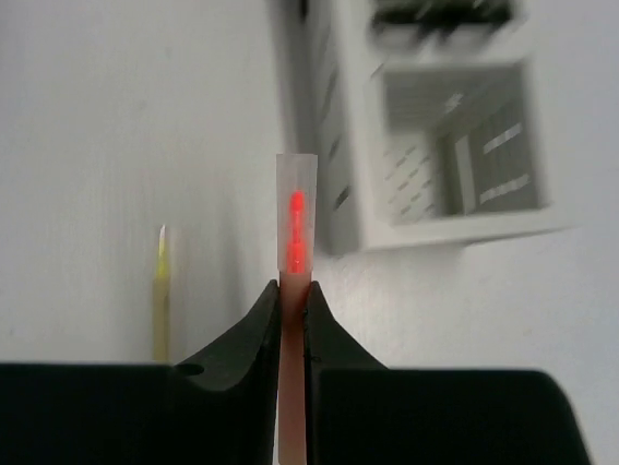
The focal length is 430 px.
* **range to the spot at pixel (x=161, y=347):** 0.307 m
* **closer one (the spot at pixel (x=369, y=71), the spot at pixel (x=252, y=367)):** The spot at pixel (x=252, y=367)
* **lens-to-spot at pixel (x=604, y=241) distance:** 0.343 m
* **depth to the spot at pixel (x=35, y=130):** 0.321 m
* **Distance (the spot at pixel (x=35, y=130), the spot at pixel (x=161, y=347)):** 0.188 m
